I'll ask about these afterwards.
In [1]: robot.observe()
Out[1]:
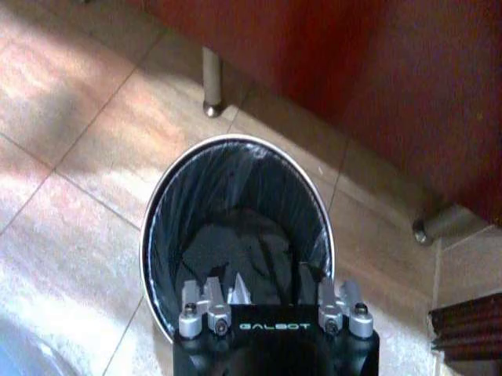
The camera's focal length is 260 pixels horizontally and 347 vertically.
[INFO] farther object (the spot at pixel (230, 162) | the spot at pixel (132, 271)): the spot at pixel (132, 271)
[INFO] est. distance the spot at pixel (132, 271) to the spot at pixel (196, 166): 30cm
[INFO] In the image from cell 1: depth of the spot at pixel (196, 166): 44cm
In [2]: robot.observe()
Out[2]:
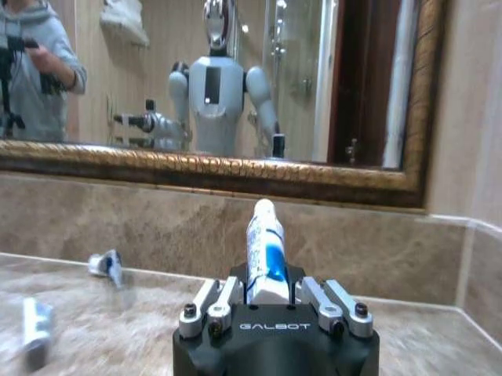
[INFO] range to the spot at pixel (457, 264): 43cm
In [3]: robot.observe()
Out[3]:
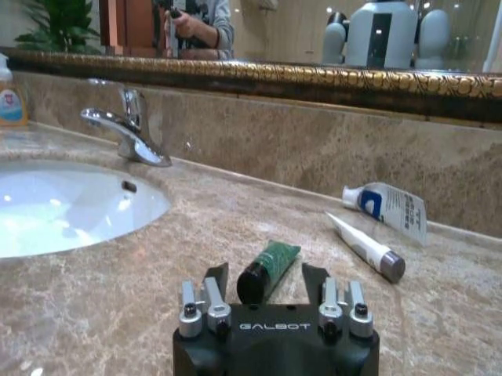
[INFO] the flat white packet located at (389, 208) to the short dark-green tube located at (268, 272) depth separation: 17cm
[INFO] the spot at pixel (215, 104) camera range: 57cm
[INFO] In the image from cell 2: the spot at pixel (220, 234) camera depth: 47cm
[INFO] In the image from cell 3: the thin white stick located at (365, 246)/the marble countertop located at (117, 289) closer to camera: the marble countertop
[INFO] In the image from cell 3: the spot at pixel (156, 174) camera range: 53cm
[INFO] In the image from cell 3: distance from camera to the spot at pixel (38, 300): 20cm
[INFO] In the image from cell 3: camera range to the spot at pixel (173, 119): 64cm
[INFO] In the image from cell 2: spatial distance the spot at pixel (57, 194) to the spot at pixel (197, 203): 29cm
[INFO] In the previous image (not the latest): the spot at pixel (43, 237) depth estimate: 52cm
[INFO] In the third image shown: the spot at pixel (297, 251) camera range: 29cm
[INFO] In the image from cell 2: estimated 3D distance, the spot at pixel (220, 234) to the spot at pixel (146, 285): 15cm
